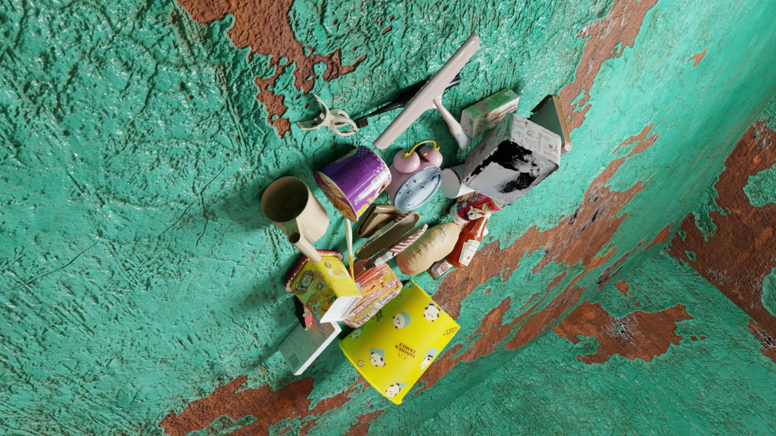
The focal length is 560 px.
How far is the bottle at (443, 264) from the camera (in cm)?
149.4
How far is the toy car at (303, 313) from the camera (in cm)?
123.0
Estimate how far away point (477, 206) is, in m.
1.272
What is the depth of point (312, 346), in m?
1.278
